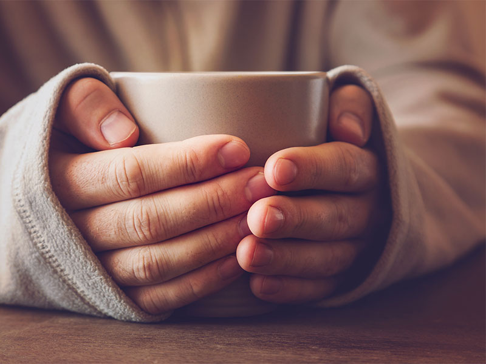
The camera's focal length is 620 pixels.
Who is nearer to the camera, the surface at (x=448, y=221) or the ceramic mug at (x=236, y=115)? ceramic mug at (x=236, y=115)
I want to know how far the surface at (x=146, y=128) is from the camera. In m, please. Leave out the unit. 0.270
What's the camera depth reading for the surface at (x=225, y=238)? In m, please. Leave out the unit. 0.275
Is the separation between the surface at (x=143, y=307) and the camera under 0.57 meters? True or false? true
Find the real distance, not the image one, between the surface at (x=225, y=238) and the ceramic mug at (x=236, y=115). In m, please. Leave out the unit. 0.055
